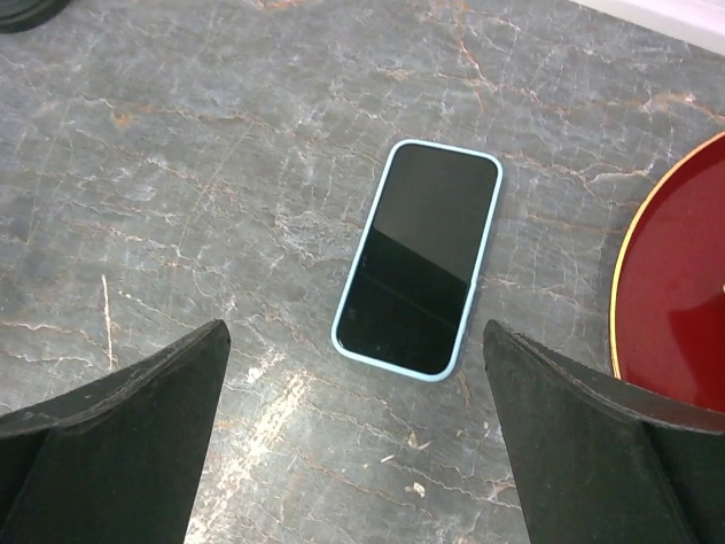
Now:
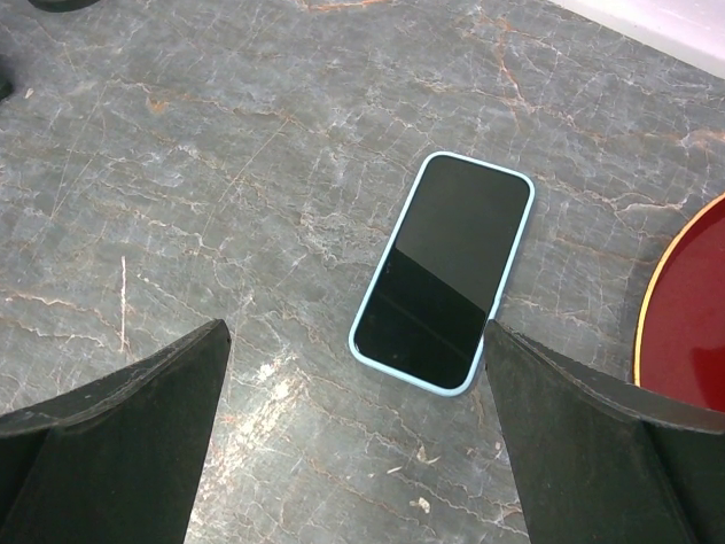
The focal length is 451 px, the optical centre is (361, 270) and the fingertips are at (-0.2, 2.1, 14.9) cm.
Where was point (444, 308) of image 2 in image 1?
[422, 295]
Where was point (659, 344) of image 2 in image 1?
[634, 310]
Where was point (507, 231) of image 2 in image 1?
[479, 213]
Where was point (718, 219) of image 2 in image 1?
[684, 182]
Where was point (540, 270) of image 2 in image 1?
[515, 248]
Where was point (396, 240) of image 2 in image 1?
[370, 232]
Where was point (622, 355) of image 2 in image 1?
[600, 324]
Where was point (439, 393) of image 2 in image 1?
[425, 379]
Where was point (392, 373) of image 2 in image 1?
[378, 364]
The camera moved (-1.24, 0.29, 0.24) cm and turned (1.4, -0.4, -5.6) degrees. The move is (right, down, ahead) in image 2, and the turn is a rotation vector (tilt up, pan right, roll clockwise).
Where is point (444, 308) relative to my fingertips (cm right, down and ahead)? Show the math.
Match in image 1: (422, 295)
Lens distortion: small
Without the rotation = (422, 295) rotated by (-1.4, 0.4, 5.6) degrees = (422, 312)
Disparity in x = 422 − 444 = -22 px
Pixels from centre = 422 − 361 = 61 px
Depth = (focal length × move right − pixels from centre × move ahead) / disparity = (451 × (-1.24) − 61 × 0.24) / (-22) = (-559.24 − 14.64) / (-22) = -573.88 / (-22) = 26.1 cm
Right of the camera = (x − centre x) × depth / focal length = (444 − 361) × 26.1 / 451 = 4.8 cm
Down from the camera = (y − centre y) × depth / focal length = (308 − 270) × 26.1 / 451 = 2.2 cm
Offset = (right, down, depth) − fingertips = (4.8, 2.2, 26.1) − (-0.2, 2.1, 14.9) = (5.0, 0.1, 11.2) cm
If I closed now, would that point be between the fingertips? no
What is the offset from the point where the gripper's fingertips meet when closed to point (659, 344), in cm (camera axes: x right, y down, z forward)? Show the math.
Match in image 1: (634, 310)
Lens distortion: small
Without the rotation = (634, 310) rotated by (-1.4, 0.4, 5.6) degrees = (633, 348)
Disparity in x = 633 − 659 = -26 px
Pixels from centre = 633 − 361 = 272 px
Depth = (focal length × move right − pixels from centre × move ahead) / disparity = (451 × (-1.24) − 272 × 0.24) / (-26) = (-559.24 − 65.28) / (-26) = -624.52 / (-26) = 24.0 cm
Right of the camera ≈ 16.1 cm
Down from the camera ≈ 4.0 cm
Offset = (right, down, depth) − fingertips = (16.1, 4.0, 24.0) − (-0.2, 2.1, 14.9) = (16.3, 1.9, 9.1) cm
If I closed now, would that point be between the fingertips? no
